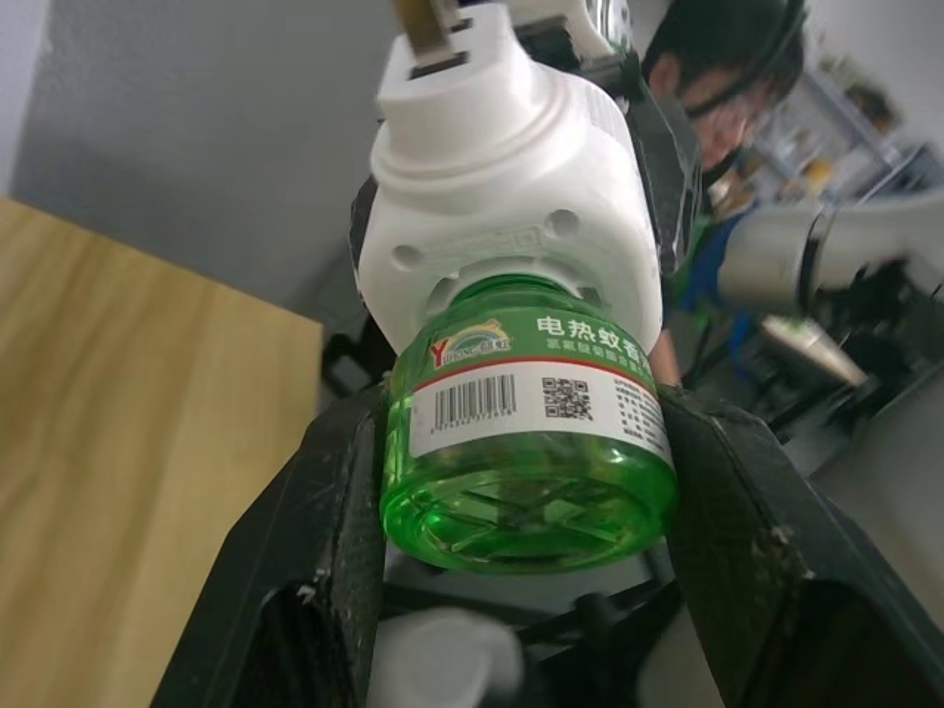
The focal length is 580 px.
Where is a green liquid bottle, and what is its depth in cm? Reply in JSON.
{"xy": [528, 460], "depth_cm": 6.7}
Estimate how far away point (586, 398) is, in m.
0.071
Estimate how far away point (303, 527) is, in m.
0.063
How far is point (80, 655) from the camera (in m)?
0.286
